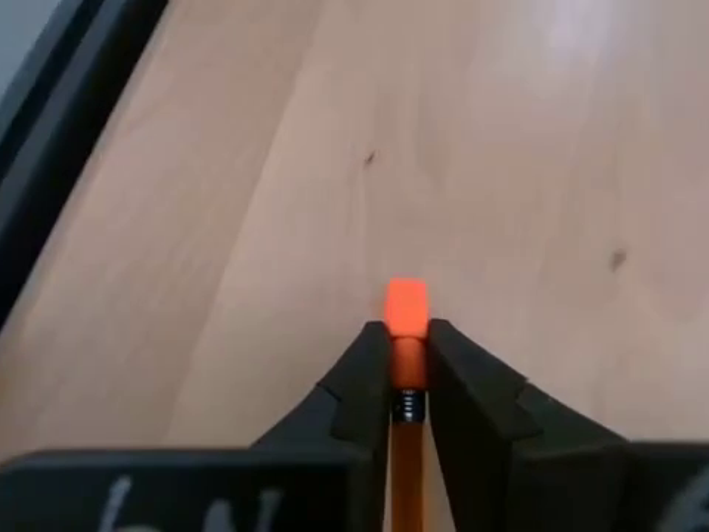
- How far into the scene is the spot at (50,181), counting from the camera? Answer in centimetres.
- 13.1 centimetres
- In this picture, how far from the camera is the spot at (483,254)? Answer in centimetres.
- 12.6 centimetres
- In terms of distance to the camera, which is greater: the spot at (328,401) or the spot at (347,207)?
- the spot at (347,207)
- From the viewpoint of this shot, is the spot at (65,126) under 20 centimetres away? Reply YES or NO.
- YES
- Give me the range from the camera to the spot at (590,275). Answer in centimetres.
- 12.4 centimetres
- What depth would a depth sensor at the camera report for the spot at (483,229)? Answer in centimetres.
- 12.8 centimetres
